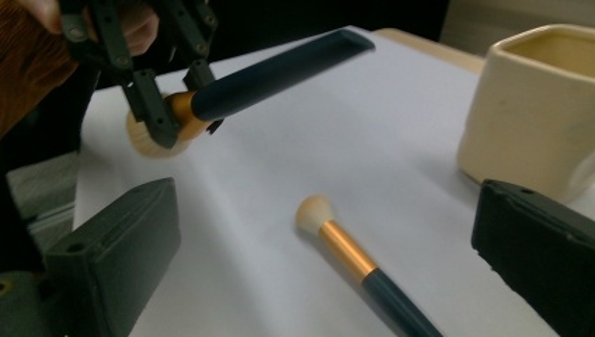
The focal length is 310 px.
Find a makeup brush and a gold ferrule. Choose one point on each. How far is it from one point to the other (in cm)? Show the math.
Makeup brush: at (236, 91), depth ≈ 12.4 cm
Gold ferrule: at (352, 256), depth ≈ 20.0 cm
Difference across the image ≈ 10.8 cm
Depth difference = 20.0 − 12.4 = 7.6 cm
Total distance = √(difference across the image² + depth difference²) = √(10.8² + 7.6²) = 13.2 cm
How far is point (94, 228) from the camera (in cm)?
6.2
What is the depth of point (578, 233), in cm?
6.2
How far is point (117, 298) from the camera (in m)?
0.060
